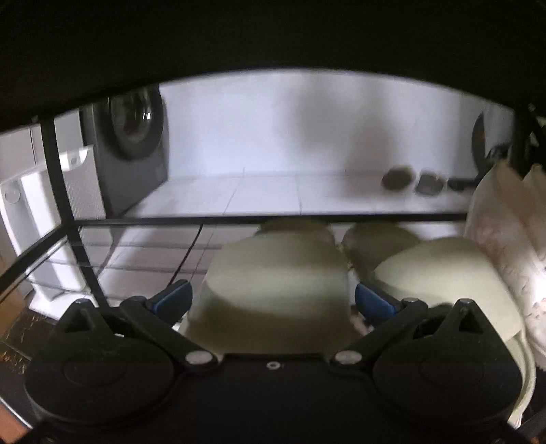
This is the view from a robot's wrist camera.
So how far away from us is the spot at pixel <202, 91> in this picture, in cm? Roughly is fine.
123
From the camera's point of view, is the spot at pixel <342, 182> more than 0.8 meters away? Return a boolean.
True
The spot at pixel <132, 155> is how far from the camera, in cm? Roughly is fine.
101
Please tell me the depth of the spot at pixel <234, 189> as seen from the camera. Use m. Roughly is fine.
1.23
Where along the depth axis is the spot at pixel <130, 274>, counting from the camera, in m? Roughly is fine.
0.63
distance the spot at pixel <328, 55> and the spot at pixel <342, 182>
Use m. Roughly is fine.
1.13
